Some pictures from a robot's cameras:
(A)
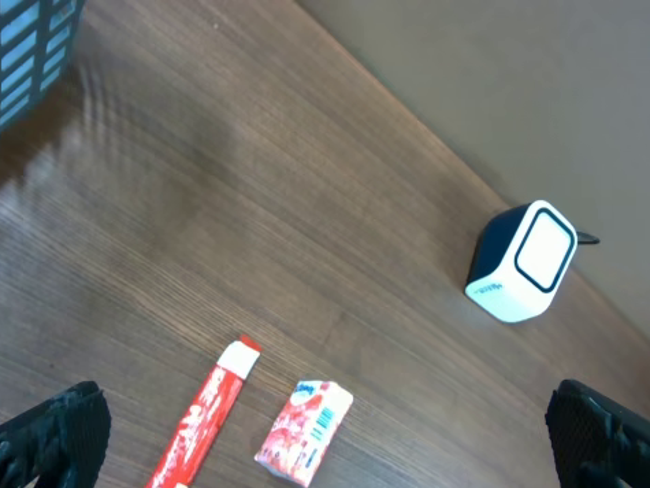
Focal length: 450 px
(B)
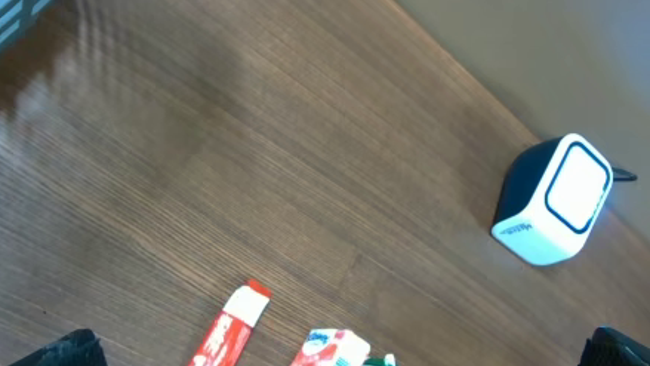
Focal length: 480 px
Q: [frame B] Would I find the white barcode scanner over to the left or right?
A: right
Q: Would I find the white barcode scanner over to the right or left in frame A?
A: right
